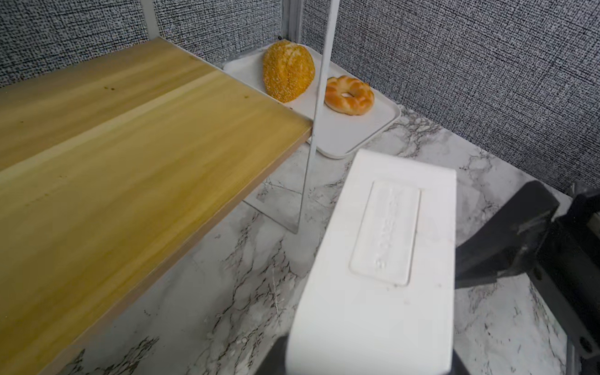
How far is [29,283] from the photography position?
0.595 feet

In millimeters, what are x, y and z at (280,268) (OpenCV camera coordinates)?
(-18, 87, 366)

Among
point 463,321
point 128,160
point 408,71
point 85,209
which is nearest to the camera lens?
point 85,209

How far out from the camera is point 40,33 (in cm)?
46.2

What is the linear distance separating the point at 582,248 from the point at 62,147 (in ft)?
1.04

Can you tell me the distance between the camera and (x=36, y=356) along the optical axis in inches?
6.42

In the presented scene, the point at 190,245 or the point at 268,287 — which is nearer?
the point at 190,245

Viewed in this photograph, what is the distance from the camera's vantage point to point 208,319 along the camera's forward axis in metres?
0.33

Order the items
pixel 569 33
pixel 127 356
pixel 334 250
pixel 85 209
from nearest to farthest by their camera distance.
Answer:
pixel 334 250 → pixel 85 209 → pixel 127 356 → pixel 569 33

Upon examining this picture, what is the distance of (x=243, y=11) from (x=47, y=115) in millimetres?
513

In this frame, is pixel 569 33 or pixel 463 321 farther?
pixel 569 33

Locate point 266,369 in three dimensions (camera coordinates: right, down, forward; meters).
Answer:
(-0.007, 0.042, 0.080)

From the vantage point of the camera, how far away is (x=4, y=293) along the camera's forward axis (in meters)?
0.18

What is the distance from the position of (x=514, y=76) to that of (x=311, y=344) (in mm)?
636

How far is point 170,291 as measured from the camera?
34.3 centimetres

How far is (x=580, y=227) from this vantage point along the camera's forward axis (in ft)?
0.43

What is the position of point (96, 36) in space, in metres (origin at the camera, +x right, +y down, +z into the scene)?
(-0.293, -0.211, 0.509)

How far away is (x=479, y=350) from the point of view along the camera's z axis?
1.057 feet

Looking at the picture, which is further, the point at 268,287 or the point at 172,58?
the point at 268,287

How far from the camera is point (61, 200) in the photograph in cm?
21.2

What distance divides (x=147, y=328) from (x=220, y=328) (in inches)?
2.49

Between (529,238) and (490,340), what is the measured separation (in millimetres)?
248
